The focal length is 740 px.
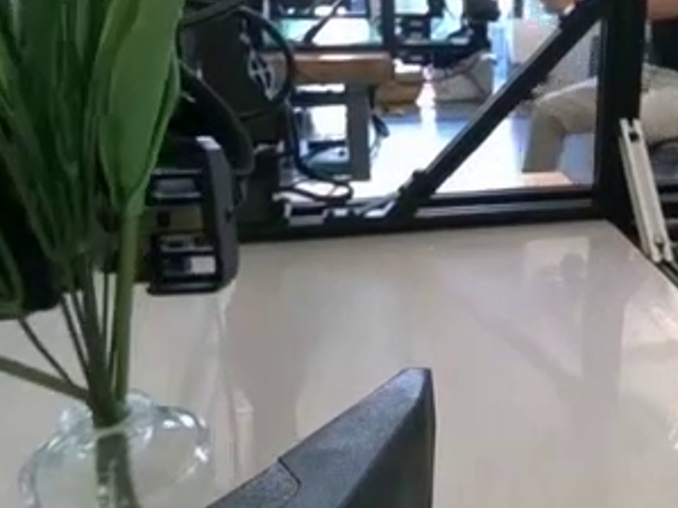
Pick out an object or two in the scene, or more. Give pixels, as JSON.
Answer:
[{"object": "clear vase", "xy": [103, 461]}]

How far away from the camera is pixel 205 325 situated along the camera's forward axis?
1.972 ft

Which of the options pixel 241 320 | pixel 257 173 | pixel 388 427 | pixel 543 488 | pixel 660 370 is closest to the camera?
pixel 388 427

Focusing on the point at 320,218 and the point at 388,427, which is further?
the point at 320,218

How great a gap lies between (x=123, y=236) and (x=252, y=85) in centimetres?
38.1

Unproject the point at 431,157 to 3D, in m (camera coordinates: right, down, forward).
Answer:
(0.093, -0.095, 0.726)

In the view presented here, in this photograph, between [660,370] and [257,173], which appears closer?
[660,370]

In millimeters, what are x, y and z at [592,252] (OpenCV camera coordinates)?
(246, -1, 685)

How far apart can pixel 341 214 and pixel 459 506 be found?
1.354 feet

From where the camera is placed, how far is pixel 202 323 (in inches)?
23.84

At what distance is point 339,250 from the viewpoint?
736 mm

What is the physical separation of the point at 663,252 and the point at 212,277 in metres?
0.489

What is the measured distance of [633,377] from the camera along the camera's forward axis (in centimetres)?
47.5

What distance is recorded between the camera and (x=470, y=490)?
39.0cm

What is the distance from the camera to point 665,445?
15.86 inches

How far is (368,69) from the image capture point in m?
1.990

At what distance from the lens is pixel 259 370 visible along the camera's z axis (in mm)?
531

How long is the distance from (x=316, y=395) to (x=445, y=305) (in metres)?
0.157
